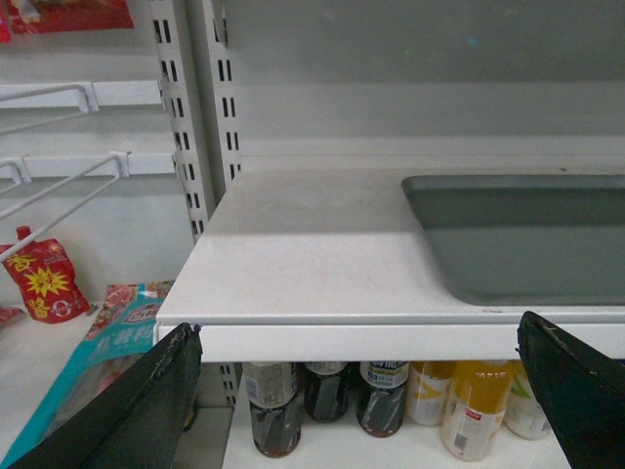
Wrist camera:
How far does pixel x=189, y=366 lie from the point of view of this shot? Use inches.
Around 3.7 in.
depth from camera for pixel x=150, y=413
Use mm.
Around 76 mm.
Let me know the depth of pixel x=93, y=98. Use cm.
Around 53.4 cm.
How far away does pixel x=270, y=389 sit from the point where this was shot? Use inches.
Around 17.8 in.
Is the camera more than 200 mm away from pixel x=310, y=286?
Yes.
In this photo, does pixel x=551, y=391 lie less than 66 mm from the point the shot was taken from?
No.
